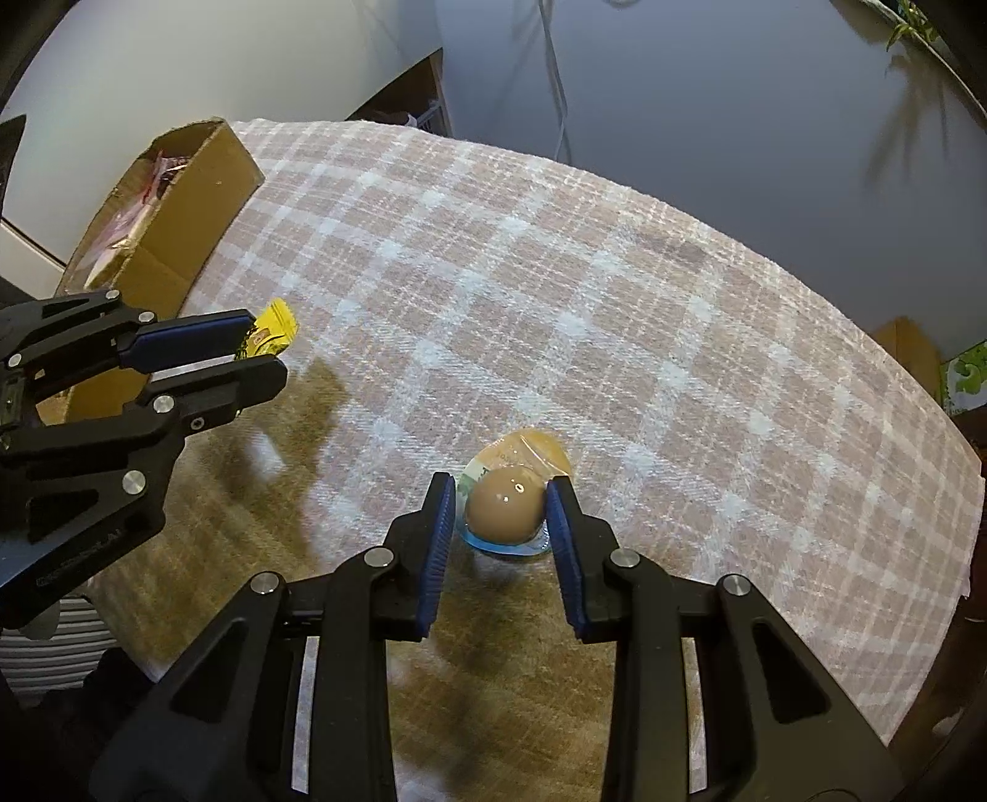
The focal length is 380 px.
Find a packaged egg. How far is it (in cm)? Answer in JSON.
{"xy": [501, 485], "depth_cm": 11.6}
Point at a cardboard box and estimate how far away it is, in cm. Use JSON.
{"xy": [200, 187], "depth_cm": 15.9}
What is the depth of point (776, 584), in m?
0.118
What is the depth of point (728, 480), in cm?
13.4
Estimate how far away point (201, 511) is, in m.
0.147
